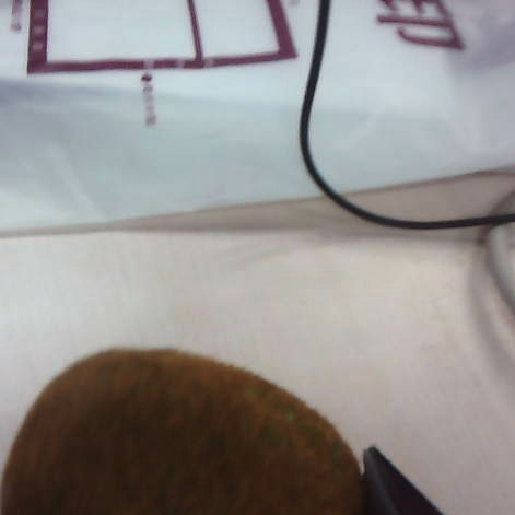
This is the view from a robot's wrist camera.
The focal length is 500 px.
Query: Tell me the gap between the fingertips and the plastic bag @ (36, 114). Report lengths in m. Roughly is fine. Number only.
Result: 0.12
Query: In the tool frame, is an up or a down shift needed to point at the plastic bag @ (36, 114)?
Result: up
